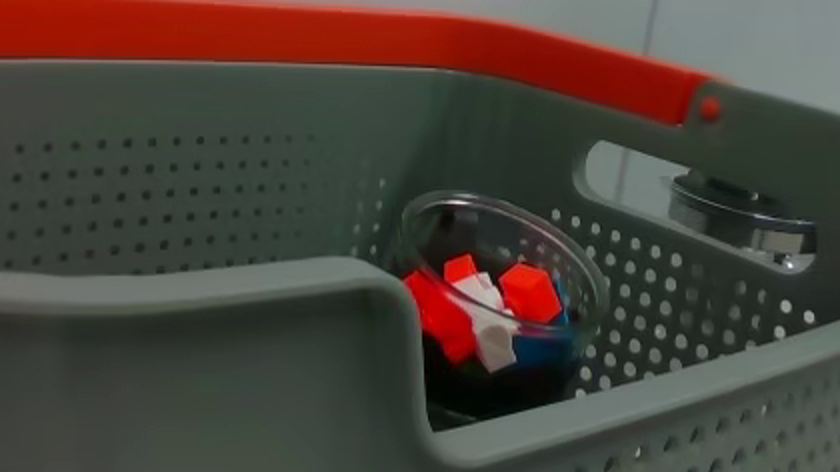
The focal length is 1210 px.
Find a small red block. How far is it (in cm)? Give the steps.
Position in the image: (527, 287)
Edges: (508, 270), (554, 316)
Size in pixels = √((554 − 508)² + (316 − 270)²) = 65 px
True size ≈ 2.2 cm
Distance = focal length × true size ÷ size in pixels = 1210 × 2.2 ÷ 65 = 41.0 cm
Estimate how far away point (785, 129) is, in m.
0.453
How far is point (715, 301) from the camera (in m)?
0.475
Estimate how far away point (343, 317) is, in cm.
18.7
